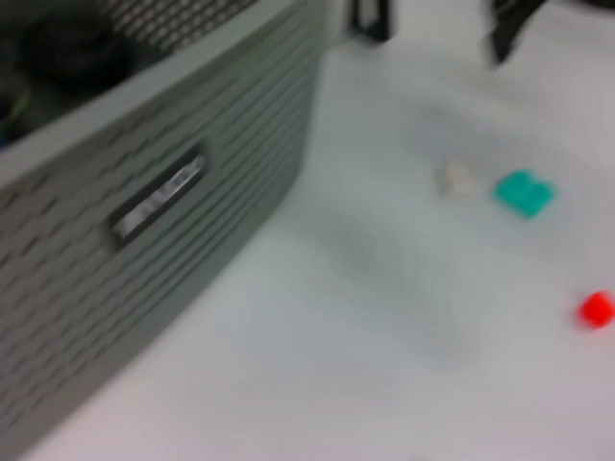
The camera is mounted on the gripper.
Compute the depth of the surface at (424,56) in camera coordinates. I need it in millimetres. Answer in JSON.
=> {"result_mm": 517}
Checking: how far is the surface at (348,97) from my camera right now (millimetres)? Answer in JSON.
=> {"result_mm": 460}
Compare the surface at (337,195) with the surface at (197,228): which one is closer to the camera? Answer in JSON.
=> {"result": "surface at (197,228)"}
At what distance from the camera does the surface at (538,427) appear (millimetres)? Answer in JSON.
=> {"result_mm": 292}
